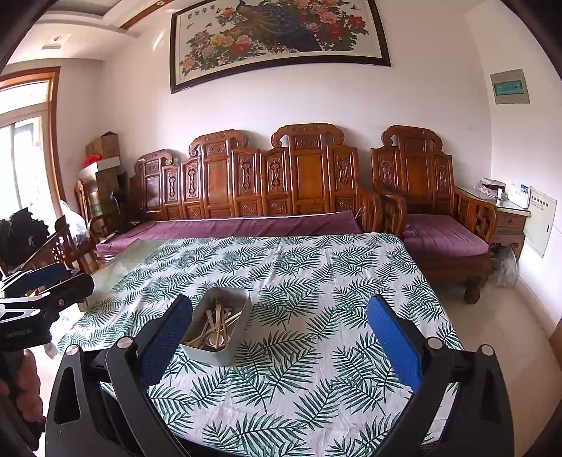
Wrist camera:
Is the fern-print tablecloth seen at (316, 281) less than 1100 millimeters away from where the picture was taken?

yes

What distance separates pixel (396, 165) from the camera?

133.4 centimeters

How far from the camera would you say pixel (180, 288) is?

64.8 centimeters

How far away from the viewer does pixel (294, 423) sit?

26.1 centimeters

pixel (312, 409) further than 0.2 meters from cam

yes

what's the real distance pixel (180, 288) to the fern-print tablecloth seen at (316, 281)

43.8 centimeters

